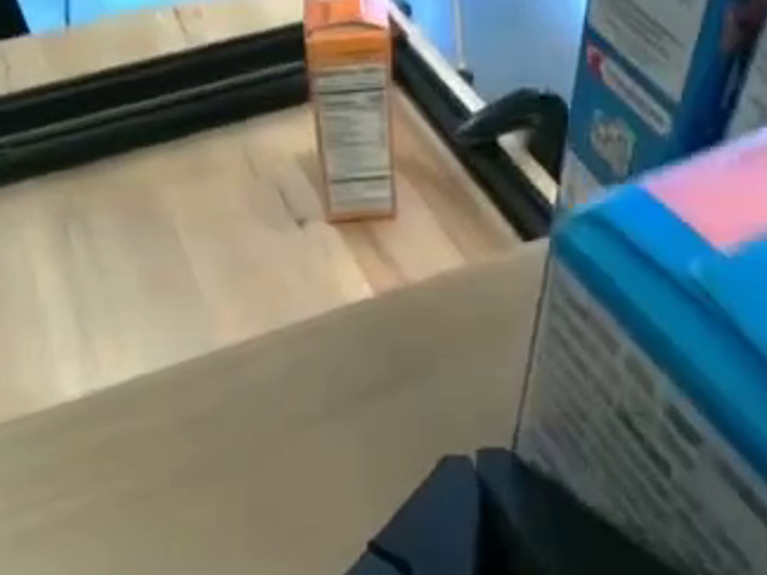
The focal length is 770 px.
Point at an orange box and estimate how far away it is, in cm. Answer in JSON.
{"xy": [346, 34], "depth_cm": 37.9}
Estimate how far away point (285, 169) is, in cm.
49.9
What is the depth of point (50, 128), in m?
0.512
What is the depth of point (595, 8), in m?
0.179
